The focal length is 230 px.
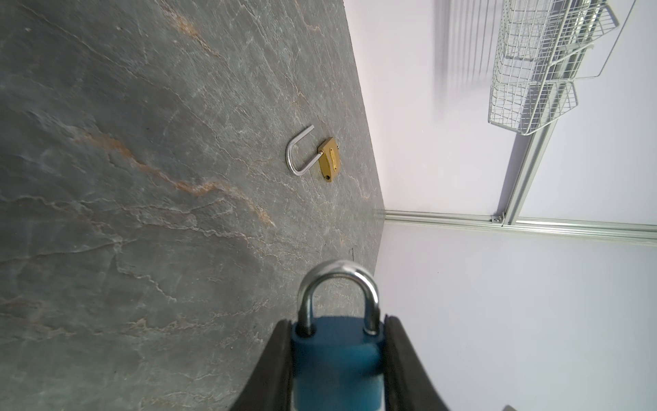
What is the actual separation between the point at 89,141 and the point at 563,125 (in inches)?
29.58

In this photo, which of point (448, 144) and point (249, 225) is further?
point (448, 144)

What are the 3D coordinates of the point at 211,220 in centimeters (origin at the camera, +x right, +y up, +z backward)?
(-10.4, -1.5, -19.8)

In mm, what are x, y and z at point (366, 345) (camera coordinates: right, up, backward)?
(12, -46, -79)

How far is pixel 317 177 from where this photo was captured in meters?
0.367

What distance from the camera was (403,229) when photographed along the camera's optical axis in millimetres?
861

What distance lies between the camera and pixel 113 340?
0.462 ft

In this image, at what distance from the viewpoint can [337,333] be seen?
0.276 feet

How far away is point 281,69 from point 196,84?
121mm

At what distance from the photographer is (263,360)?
71mm

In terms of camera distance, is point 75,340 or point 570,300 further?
point 570,300

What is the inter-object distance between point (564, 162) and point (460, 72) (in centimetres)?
34.1

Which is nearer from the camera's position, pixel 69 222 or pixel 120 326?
pixel 69 222

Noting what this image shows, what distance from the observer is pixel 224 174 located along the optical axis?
0.209 metres

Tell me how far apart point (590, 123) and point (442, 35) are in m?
0.361

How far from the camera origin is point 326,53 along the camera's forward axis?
14.93 inches

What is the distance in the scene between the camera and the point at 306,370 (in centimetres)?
7.9

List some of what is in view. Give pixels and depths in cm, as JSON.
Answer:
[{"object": "blue padlock", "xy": [338, 355], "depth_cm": 7.7}, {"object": "brass padlock", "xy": [329, 160], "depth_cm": 36.8}]
